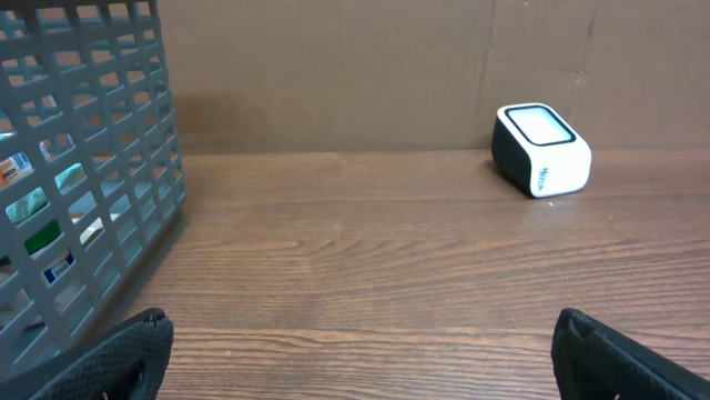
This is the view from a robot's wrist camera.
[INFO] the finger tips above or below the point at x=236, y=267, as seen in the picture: below
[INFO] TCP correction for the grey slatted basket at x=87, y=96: 190 mm left and 28 mm up
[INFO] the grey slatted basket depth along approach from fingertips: 188 mm
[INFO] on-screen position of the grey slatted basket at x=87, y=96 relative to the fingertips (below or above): above
